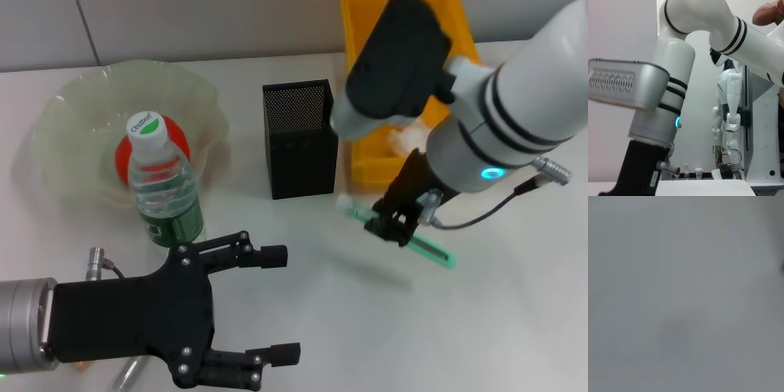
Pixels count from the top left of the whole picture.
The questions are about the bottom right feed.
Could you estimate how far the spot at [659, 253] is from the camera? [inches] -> 11.4 inches.
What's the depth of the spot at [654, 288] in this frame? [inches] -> 11.2 inches.
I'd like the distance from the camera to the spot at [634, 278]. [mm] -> 284 millimetres.
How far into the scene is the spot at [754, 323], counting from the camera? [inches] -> 11.3 inches.
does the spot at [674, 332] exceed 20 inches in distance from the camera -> No.
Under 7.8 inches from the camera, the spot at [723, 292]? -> No.
